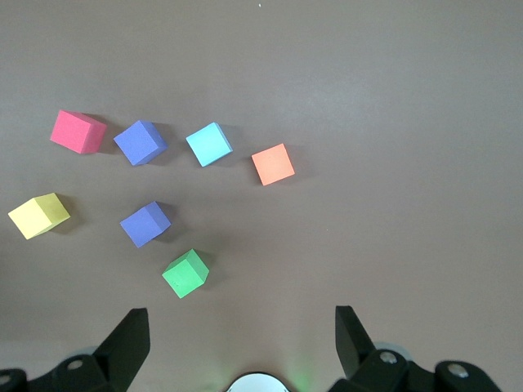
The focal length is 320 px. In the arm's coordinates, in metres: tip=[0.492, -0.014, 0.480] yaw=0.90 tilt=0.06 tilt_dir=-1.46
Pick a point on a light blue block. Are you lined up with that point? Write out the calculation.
Light blue block: pixel (209, 144)
Where the gripper would land: (266, 188)
Gap right in the picture ≈ -0.099 m
Gap up in the picture ≈ 0.088 m
Picture right, in the arm's axes = (cos(yaw), sin(yaw)) = (cos(0.90), sin(0.90)) = (0.622, 0.783)
Picture up, in the arm's axes = (-sin(yaw), cos(yaw)) = (-0.783, 0.622)
Move = gap right · picture right + gap up · picture up = -0.099 · (0.622, 0.783) + 0.088 · (-0.783, 0.622) = (-0.130, -0.023) m
New position = tip + move = (0.492, -0.014) + (-0.130, -0.023) = (0.362, -0.037) m
Distance to move = √((-0.130)² + (-0.023)²) = 0.132 m
Lined up (within 0.02 m)? 0.132 ≥ 0.02, so no
